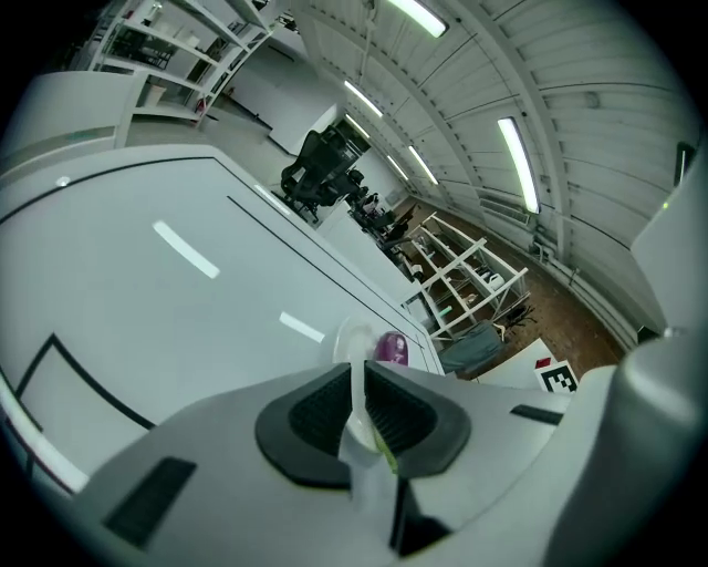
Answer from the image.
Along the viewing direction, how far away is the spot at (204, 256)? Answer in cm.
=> It's about 13.0 cm away.
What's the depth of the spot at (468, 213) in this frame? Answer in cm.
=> Roughly 335.8 cm from the viewpoint.
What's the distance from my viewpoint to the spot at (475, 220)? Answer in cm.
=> Its depth is about 308.6 cm.
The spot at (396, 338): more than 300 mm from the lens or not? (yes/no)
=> No.
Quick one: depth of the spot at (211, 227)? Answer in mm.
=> Roughly 153 mm.
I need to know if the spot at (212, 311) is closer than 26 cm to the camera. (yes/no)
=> Yes.
